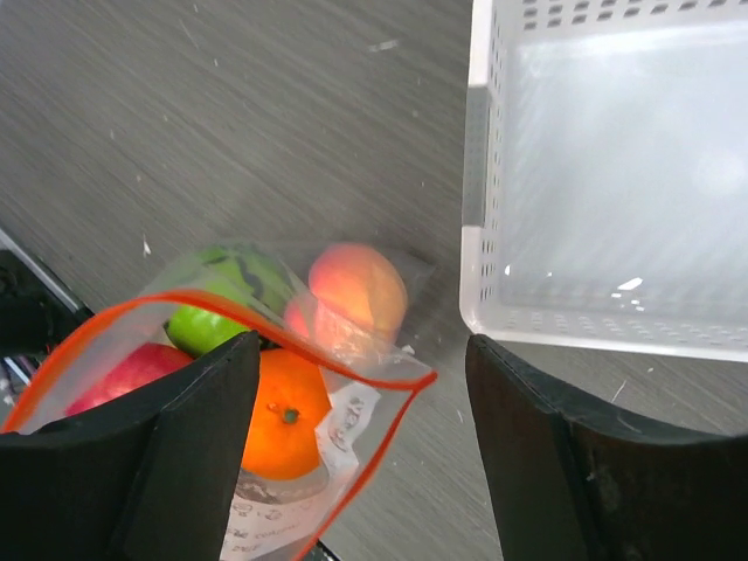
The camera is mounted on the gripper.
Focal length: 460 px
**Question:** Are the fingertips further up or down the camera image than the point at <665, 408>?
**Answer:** Up

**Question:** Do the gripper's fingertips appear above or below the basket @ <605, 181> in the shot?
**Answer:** Below

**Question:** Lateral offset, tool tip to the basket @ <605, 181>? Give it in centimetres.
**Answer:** Right by 16.4 cm

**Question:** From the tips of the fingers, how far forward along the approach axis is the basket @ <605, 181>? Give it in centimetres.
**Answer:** 17.1 cm

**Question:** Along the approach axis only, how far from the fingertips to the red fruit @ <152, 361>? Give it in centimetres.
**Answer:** 4.5 cm

